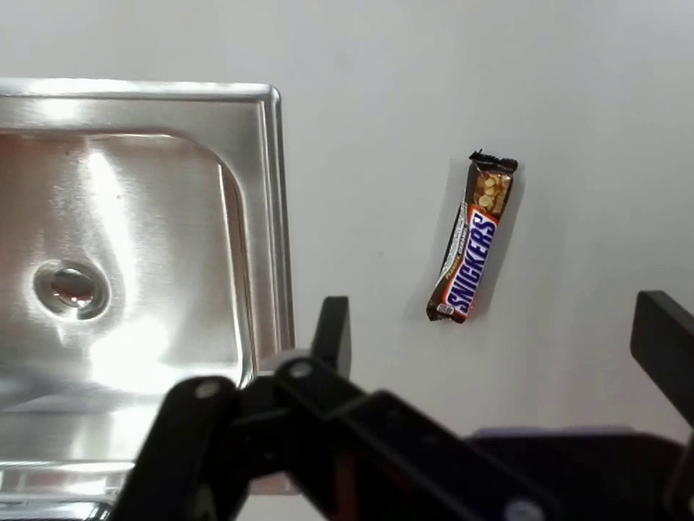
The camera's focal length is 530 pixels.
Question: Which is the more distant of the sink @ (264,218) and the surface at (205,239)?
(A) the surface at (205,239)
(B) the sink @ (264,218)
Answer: A

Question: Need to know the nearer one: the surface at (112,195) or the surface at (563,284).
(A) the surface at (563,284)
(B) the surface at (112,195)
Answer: A

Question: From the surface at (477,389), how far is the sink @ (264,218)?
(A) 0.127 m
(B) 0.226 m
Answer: B

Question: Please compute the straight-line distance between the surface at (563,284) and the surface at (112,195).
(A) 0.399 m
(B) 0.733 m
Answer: A

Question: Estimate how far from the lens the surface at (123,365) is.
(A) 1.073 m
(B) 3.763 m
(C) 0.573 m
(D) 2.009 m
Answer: C

